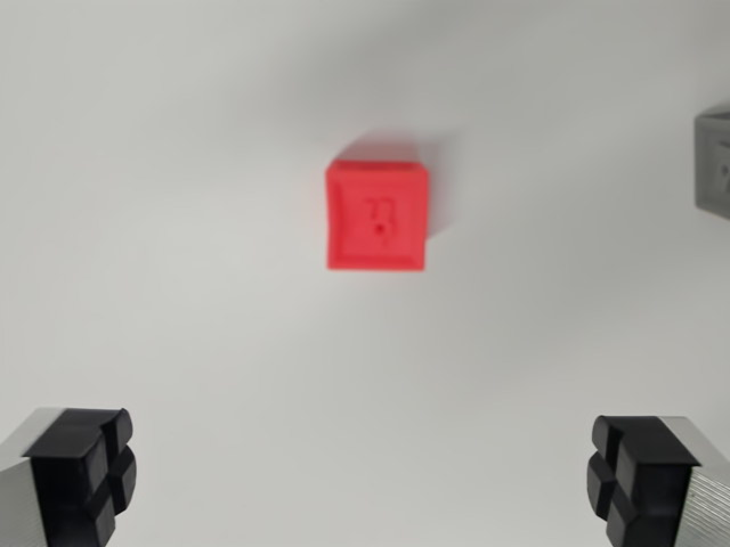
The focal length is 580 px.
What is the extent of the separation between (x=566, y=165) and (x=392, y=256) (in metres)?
0.12

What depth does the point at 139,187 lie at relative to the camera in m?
0.35

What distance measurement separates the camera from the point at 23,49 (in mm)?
332

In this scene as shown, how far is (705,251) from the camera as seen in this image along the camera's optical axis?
361 millimetres

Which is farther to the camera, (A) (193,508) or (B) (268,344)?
(A) (193,508)

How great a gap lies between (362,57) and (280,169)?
0.264ft

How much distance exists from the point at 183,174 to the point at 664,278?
306 millimetres

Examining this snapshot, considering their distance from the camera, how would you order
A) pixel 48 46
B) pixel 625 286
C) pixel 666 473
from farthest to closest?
pixel 625 286 → pixel 48 46 → pixel 666 473

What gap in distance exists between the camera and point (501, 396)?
394 millimetres

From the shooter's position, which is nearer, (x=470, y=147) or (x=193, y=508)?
(x=470, y=147)

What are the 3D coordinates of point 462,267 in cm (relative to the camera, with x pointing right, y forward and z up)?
(5.7, 36.7, 0.5)

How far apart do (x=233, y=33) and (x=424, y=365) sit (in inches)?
9.26

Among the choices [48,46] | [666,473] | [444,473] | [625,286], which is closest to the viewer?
[666,473]

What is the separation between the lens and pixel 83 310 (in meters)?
0.38

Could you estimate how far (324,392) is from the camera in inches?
15.53

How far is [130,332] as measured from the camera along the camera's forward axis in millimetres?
383

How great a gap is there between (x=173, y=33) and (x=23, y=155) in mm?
119

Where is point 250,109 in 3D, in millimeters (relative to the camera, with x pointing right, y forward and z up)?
(-72, 340, 97)

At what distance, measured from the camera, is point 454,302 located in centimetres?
37.4

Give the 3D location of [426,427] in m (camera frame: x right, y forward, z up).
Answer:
(0.037, 0.402, -0.106)

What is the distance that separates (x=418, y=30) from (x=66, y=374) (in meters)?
0.32

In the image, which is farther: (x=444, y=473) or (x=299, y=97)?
(x=444, y=473)

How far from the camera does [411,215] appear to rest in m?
0.31
